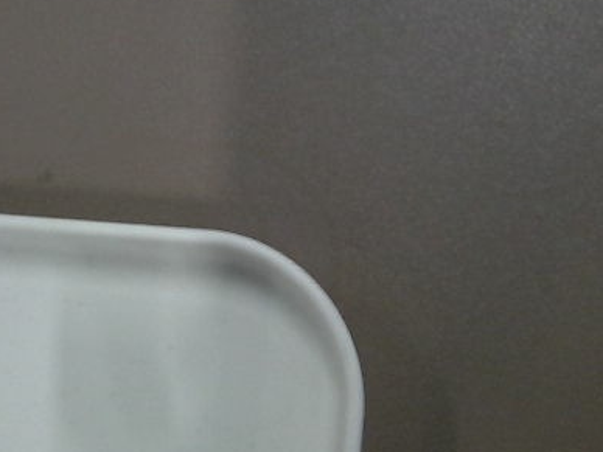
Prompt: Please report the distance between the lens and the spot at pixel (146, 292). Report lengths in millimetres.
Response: The depth is 164 mm.

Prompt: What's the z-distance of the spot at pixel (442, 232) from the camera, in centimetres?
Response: 15.7 cm from the camera.

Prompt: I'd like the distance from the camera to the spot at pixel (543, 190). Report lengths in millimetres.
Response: I'd say 155 mm.

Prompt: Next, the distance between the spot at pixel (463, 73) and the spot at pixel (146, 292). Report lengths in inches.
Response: Somewhere around 3.4 in.

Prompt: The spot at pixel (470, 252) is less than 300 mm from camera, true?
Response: yes

